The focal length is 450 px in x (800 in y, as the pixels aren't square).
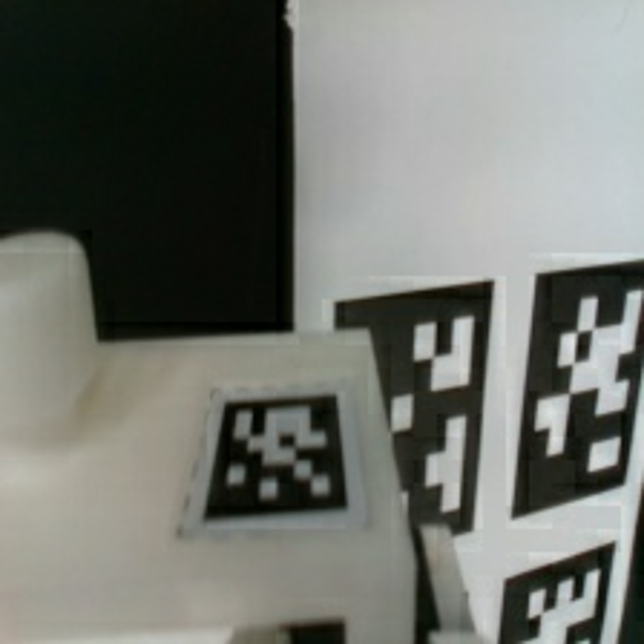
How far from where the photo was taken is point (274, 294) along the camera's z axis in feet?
0.381

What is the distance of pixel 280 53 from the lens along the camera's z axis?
106mm

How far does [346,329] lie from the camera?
0.123 metres

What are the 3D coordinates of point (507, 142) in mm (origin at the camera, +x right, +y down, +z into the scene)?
(50, -27, 126)

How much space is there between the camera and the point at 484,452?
5.68 inches

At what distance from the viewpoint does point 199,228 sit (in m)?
0.108

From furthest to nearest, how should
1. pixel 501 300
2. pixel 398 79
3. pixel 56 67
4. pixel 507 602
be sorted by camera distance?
pixel 507 602
pixel 501 300
pixel 398 79
pixel 56 67

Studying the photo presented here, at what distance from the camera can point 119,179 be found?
101mm

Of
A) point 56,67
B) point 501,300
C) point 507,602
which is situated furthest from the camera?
point 507,602

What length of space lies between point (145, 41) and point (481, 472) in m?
0.118

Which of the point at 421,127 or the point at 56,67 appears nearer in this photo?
the point at 56,67

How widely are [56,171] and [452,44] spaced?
95mm

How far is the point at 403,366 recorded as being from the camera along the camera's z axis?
131 mm

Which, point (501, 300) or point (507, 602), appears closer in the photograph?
point (501, 300)

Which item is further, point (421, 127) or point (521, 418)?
point (521, 418)

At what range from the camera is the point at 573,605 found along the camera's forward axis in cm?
16.9

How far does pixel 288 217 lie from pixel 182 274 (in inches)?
1.06

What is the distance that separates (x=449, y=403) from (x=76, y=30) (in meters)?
0.110

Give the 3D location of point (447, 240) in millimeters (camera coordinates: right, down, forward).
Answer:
(34, -12, 127)

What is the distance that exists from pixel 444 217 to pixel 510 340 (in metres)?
0.034

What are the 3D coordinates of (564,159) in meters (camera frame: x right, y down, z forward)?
(0.069, -0.026, 0.133)

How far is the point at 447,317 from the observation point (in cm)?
13.1

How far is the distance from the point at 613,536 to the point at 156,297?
0.166 m
